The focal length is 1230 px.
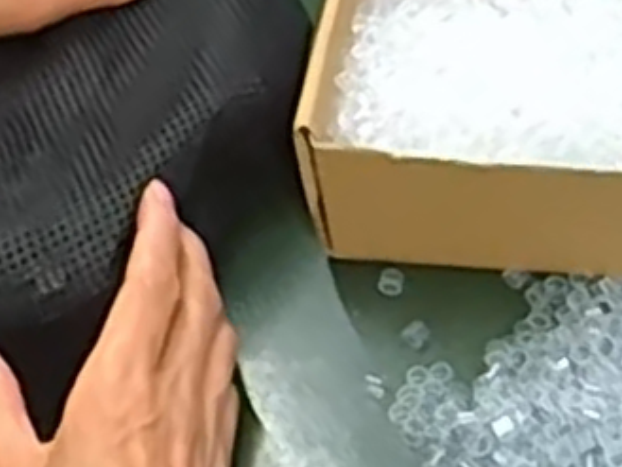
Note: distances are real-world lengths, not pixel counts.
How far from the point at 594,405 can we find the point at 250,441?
12.3 centimetres

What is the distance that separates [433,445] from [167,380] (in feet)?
0.316

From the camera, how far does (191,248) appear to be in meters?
0.439

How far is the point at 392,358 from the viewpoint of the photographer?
18.12 inches

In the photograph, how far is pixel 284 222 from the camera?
0.503 m

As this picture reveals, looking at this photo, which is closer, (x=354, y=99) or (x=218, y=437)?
(x=218, y=437)

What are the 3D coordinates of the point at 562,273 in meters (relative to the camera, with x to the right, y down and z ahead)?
(0.096, 0.015, 0.467)

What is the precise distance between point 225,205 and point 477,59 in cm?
11.7

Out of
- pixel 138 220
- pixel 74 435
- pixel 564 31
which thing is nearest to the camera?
pixel 74 435

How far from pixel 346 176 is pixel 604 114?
0.097 metres

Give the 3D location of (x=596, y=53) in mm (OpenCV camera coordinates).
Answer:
(109, -68, 460)

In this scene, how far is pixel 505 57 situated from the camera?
465 millimetres

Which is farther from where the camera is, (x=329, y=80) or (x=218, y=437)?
(x=329, y=80)

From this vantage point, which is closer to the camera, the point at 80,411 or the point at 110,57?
the point at 80,411

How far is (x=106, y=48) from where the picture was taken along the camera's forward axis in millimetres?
501

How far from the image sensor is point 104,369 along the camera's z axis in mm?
388

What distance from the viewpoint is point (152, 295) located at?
1.334ft

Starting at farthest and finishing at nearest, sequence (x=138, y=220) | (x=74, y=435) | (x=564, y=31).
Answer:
(x=564, y=31), (x=138, y=220), (x=74, y=435)

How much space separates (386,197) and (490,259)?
4.9 cm

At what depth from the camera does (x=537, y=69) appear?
460 millimetres

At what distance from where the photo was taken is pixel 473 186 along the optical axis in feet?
1.444

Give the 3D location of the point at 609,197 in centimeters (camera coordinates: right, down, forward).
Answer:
(10.6, -1.3, 43.0)

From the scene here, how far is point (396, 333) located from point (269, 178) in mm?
83
